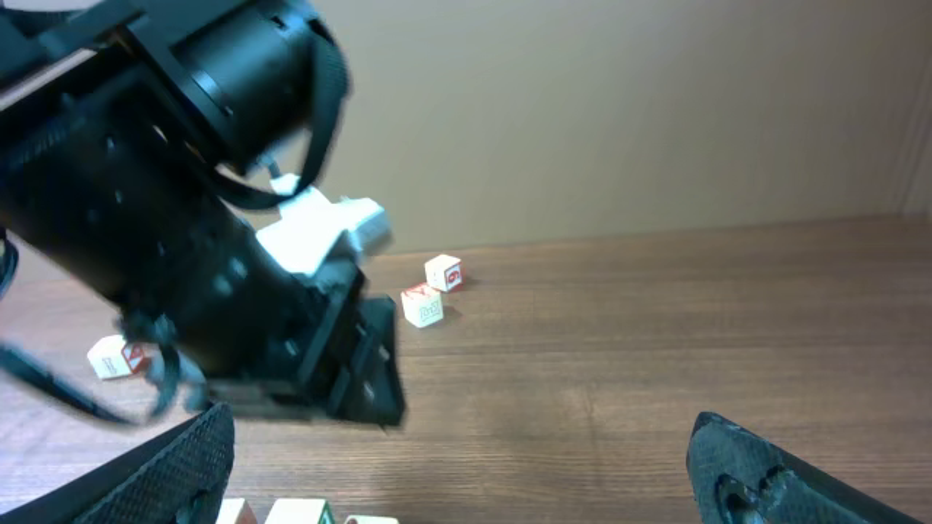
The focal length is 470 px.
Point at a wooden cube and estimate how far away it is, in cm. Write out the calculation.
Pixel: (423, 304)
Edge pixels: (417, 285), (427, 323)
Apparent size = sqrt((427 - 417)^2 + (323 - 285)^2) = 39 px
Actual size ≈ 3.9 cm
Distance = focal length * actual size / apparent size = 470 * 3.9 / 39 = 47.0 cm
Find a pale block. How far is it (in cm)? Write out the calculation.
Pixel: (114, 357)
Edge pixels: (112, 337), (121, 376)
Apparent size = sqrt((121 - 112)^2 + (376 - 337)^2) = 40 px
Actual size ≈ 3.9 cm
Distance = focal length * actual size / apparent size = 470 * 3.9 / 40 = 45.8 cm
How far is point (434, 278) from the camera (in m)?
0.528
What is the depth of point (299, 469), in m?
0.325
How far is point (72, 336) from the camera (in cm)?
53.3
